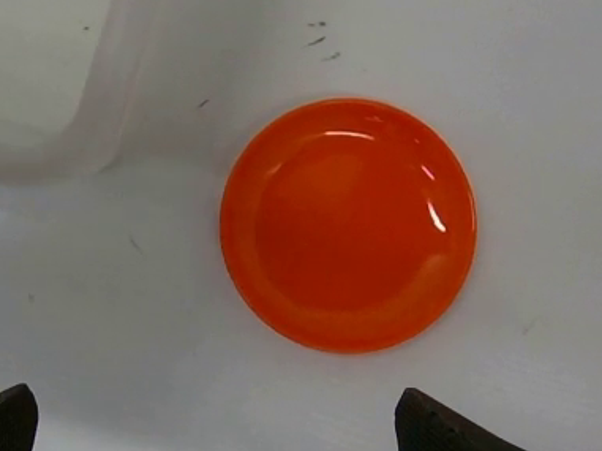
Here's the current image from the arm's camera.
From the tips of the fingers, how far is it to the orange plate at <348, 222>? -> approx. 24.9 centimetres
